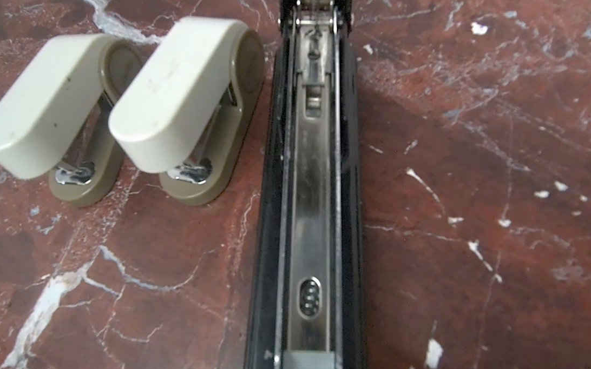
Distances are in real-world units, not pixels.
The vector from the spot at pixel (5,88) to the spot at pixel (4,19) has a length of 5.4 centimetres.
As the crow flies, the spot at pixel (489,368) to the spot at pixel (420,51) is 10.7 centimetres.
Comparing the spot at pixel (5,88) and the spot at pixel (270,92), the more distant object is the spot at pixel (5,88).
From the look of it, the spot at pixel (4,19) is 22.0 centimetres from the camera.
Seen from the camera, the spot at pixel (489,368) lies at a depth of 10.1 centimetres.
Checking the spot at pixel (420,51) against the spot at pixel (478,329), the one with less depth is the spot at pixel (478,329).
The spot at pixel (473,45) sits 13.9 centimetres from the camera.
